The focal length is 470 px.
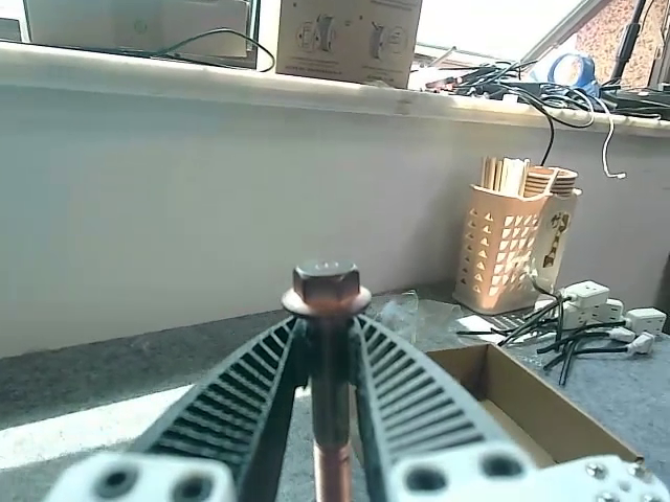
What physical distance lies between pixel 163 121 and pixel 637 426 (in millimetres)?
519

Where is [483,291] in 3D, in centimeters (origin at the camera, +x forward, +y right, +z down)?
(64.6, 20.2, 5.6)

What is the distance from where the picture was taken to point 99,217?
451mm

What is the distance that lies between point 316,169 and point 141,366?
0.940ft

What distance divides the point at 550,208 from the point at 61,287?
0.59 metres

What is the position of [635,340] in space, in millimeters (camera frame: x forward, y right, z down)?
(561, 356, 107)

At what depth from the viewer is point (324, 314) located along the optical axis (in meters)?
0.11

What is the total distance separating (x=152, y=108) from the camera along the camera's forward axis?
45.1 centimetres

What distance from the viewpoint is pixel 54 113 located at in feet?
1.34

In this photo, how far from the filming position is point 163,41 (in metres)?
0.45

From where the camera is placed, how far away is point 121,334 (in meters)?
0.49

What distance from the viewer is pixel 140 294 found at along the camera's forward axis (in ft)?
1.61

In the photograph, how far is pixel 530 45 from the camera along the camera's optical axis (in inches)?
55.23

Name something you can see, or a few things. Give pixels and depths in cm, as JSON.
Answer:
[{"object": "perforated basket", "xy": [514, 246], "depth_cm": 63.5}, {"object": "bolt", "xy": [327, 286], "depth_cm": 10.7}]

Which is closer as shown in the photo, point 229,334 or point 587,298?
point 229,334

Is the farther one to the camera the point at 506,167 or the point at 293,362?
the point at 506,167

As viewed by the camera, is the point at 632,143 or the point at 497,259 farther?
the point at 632,143

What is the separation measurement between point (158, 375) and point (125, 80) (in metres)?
0.27
